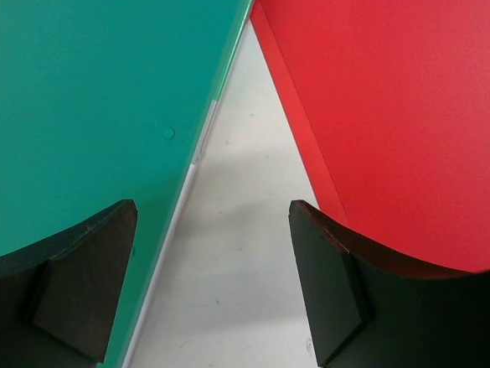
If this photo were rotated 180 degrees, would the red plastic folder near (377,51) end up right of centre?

no

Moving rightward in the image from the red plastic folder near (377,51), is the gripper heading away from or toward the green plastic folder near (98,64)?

away from

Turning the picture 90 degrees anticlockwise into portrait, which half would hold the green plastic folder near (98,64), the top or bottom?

bottom

